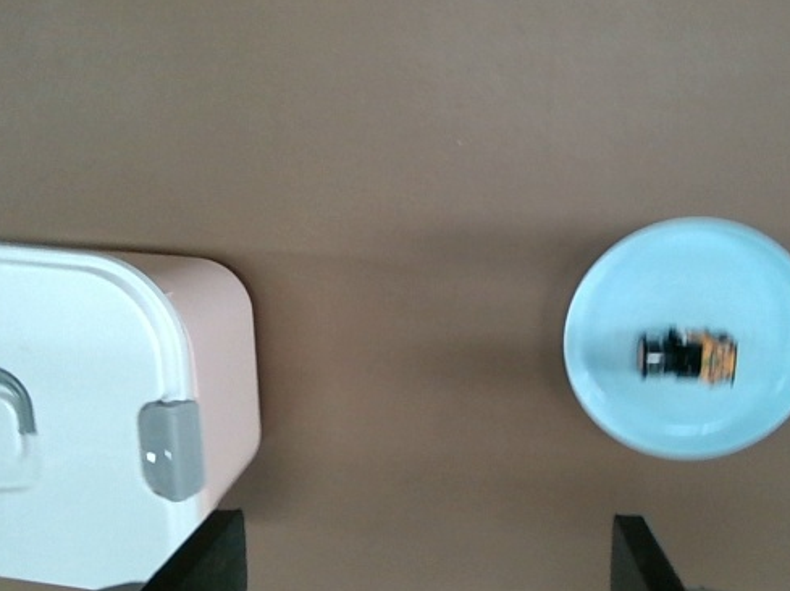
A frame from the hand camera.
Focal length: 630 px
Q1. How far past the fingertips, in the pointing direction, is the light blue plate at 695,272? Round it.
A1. About 12 inches

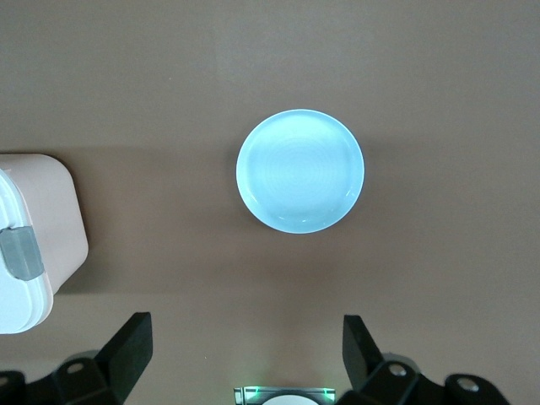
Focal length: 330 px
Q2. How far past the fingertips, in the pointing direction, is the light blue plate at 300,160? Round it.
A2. About 13 inches

